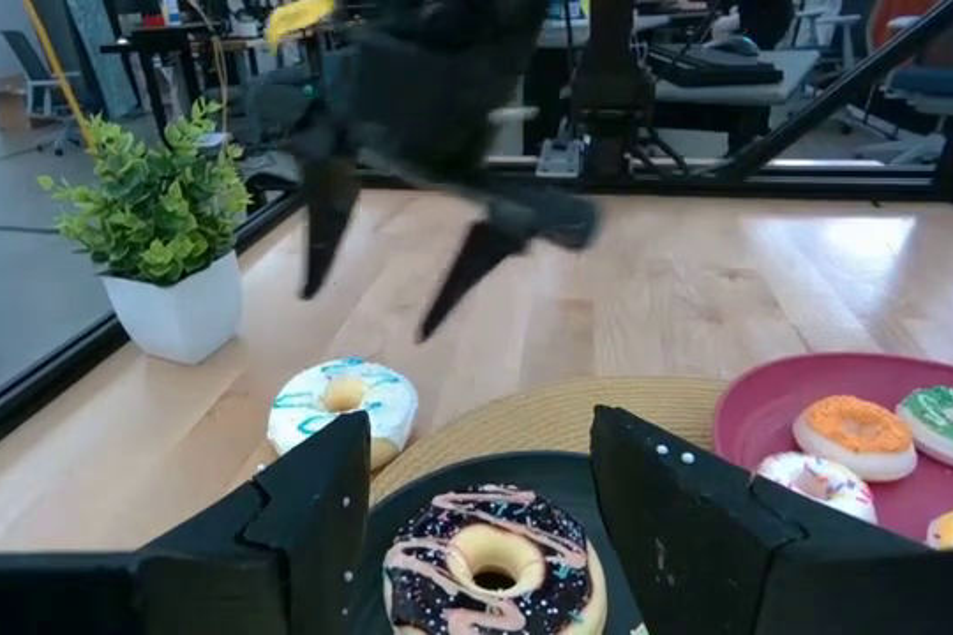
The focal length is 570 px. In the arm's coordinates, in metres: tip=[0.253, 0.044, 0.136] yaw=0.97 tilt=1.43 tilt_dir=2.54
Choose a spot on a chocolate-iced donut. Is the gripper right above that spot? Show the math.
Chocolate-iced donut: at (491, 563)
Spot straight below the gripper: below the image
Gap right in the image: about 0.011 m
Gap up in the image: about 0.067 m
Image right, in the arm's axes = (cos(yaw), sin(yaw)) = (cos(0.97), sin(0.97)) = (0.565, 0.825)
Image up, in the arm's axes = (-sin(yaw), cos(yaw)) = (-0.825, 0.565)
Move = gap right * image right + gap up * image up = 0.011 * (0.565, 0.825) + 0.067 * (-0.825, 0.565) = (-0.049, 0.047) m
Goal = tip + move = (0.253, 0.044) + (-0.049, 0.047) = (0.204, 0.091) m
Distance to move = sqrt((-0.049)^2 + 0.047^2) = 0.068 m
Lined up (within 0.02 m)? 0.068 >= 0.02, so no
